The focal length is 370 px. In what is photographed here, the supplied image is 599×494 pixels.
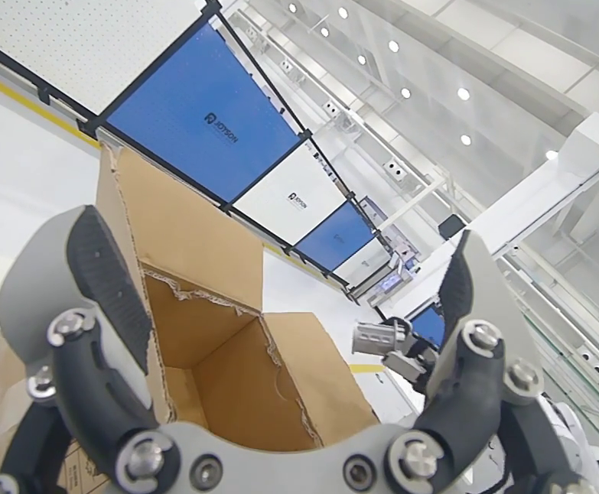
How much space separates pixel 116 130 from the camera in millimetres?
2379

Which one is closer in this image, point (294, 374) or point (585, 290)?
point (294, 374)

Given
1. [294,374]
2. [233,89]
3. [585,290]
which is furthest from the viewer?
[585,290]

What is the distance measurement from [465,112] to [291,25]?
465.4cm

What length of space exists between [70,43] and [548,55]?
691.5cm

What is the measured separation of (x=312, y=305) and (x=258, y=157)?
5.616 feet

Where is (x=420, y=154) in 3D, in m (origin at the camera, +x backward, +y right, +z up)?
(-8.387, 2.793, 2.128)

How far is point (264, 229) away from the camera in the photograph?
4.117 meters

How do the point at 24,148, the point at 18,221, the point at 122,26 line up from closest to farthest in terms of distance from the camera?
the point at 18,221
the point at 24,148
the point at 122,26

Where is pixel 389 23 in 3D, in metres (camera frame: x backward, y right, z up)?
(-7.477, 1.932, 4.802)

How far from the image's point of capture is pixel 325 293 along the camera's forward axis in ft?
16.531

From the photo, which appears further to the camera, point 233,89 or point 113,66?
point 233,89

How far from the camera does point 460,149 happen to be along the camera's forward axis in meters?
8.362

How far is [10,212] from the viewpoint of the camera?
4.266 feet

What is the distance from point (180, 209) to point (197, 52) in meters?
2.198

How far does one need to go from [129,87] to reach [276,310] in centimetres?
198.6

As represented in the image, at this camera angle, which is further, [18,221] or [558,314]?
[558,314]

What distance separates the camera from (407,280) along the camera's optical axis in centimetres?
733.3

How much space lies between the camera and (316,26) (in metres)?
8.411

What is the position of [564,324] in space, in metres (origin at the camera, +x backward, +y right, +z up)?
(-8.367, 5.932, -1.753)

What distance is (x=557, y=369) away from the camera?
8.286 m

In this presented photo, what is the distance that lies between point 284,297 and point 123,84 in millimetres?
2198

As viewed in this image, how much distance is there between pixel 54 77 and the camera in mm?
1934
